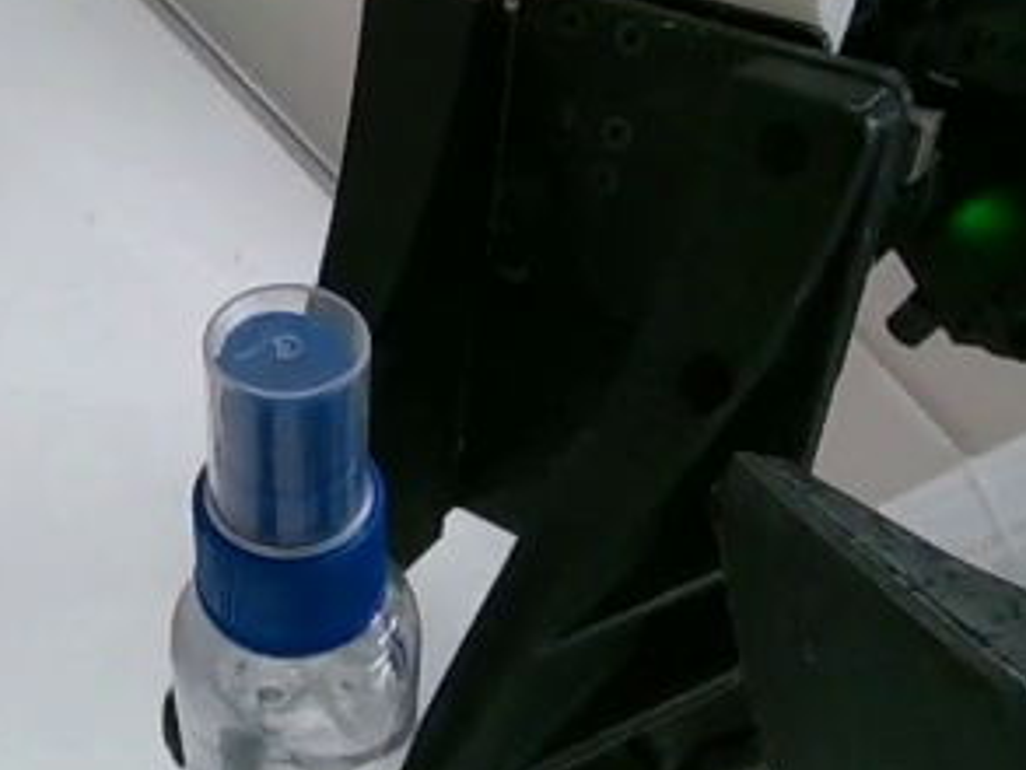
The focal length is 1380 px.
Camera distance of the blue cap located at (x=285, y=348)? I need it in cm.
14 centimeters

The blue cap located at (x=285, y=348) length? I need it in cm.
3 centimeters

